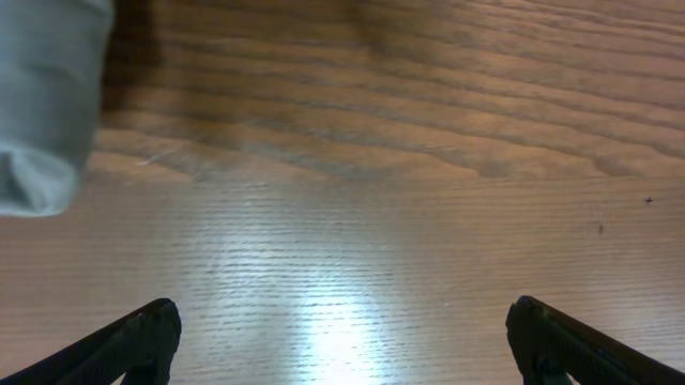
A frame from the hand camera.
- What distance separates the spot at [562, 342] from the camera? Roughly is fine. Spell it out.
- Seven centimetres.
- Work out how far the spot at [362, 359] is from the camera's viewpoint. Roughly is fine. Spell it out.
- Twenty-two centimetres.
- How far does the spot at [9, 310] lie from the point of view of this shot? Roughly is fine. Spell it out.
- Eighteen centimetres.
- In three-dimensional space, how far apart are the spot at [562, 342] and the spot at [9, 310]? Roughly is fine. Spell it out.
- Twenty-five centimetres.
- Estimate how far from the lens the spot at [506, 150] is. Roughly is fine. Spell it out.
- Twenty-one centimetres.
